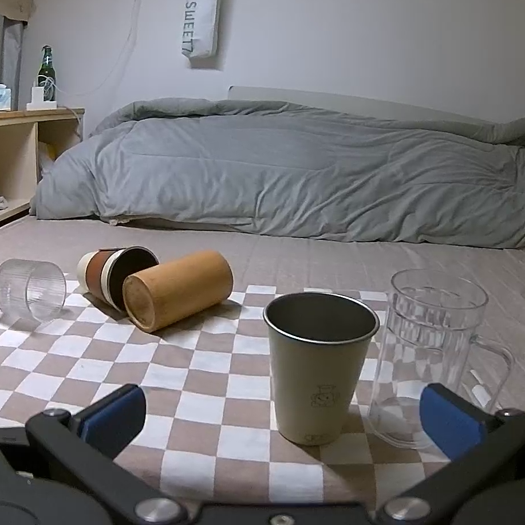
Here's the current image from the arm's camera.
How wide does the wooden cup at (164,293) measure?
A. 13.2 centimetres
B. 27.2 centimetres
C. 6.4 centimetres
C.
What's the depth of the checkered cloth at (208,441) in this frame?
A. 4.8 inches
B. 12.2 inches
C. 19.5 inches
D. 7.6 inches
B.
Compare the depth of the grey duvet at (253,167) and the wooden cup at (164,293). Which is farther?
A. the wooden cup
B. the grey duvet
B.
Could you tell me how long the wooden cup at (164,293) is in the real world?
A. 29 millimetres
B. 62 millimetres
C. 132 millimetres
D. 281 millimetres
C.
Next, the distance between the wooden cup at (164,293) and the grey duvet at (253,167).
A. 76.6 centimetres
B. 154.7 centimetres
A.
